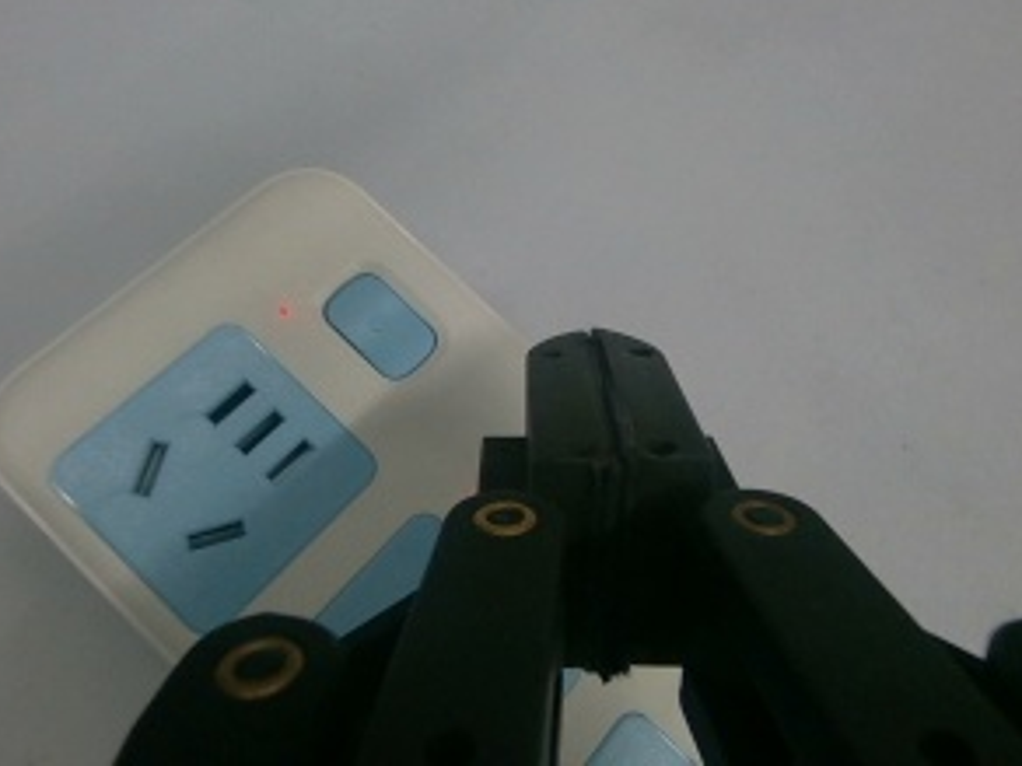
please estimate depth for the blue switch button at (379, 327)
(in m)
0.122
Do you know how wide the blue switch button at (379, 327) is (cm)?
1.1
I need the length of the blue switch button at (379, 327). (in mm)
18
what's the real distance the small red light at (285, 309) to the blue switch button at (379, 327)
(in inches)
0.6
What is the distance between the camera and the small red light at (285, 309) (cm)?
12.0
